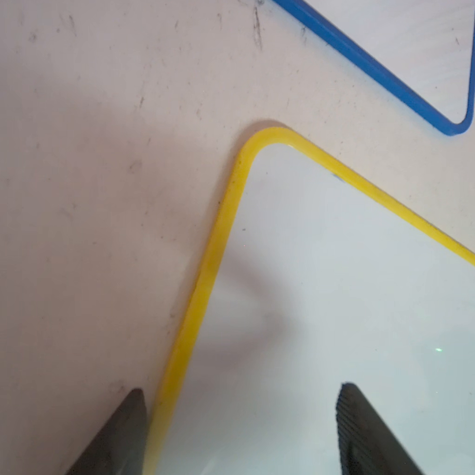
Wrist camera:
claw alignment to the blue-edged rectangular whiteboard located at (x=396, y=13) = Right by 8.9 centimeters; up by 11.1 centimeters.
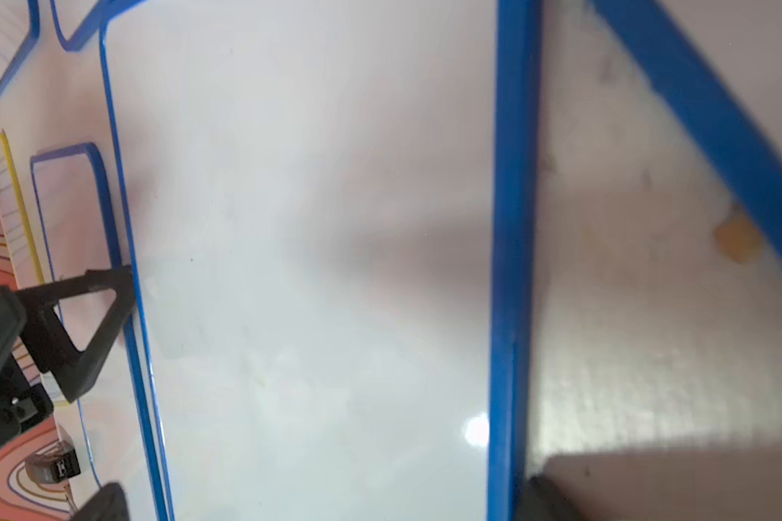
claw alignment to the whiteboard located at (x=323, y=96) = Left by 0.2 centimeters; up by 6.2 centimeters.
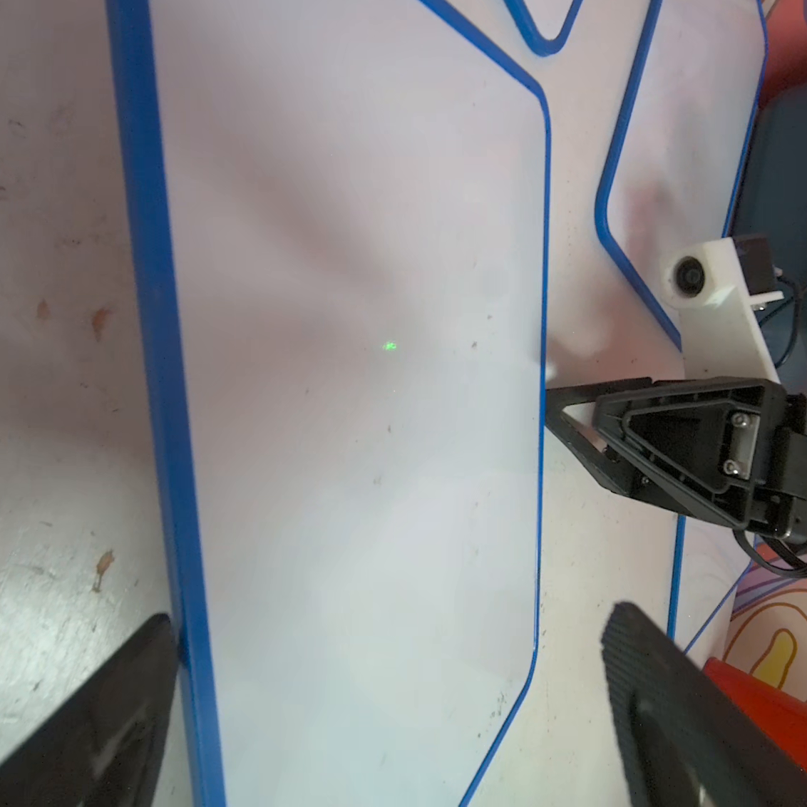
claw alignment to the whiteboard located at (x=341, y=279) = Left by 1.2 centimeters; up by 3.9 centimeters.
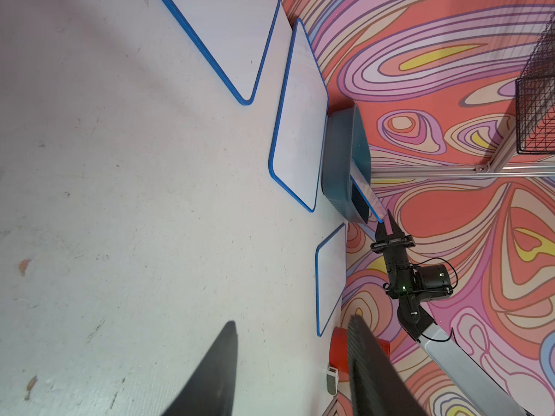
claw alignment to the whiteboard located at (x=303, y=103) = Right by 3.7 centimeters; up by 3.8 centimeters.
